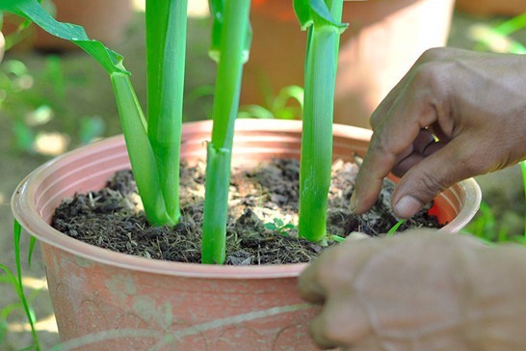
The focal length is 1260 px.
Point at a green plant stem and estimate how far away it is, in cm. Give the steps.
Position in the image: (140, 149)
Edge pixels: (118, 72), (159, 223)
Span in the image = √((159 - 118)² + (223 - 72)²) = 156 px
Actual span ≈ 10.1 cm
Distance = focal length · actual span / span in the image = 1260 · 10.1 / 156 = 81.6 cm
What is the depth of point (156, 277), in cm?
73.6
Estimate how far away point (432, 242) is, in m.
0.666
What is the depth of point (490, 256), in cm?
64.8
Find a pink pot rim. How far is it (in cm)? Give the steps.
Position in the image: (185, 270)
Edge pixels: (23, 224), (478, 201)
Span in the image = √((478 - 23)² + (224 - 201)²) = 456 px
Actual span ≈ 27.1 cm
Distance = focal length · actual span / span in the image = 1260 · 27.1 / 456 = 74.9 cm
